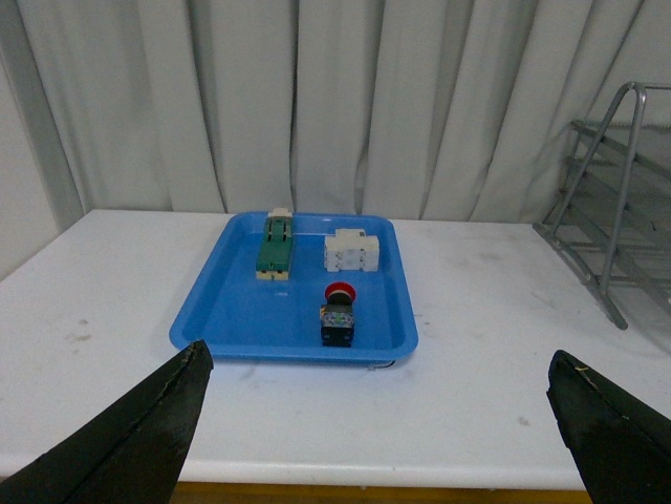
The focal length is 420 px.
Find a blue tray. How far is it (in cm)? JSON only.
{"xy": [247, 317], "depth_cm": 51.1}
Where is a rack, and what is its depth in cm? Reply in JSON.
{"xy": [592, 215], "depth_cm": 59.4}
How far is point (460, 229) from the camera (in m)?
0.730
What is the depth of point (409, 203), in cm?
72.5
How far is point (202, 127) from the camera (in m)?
0.654
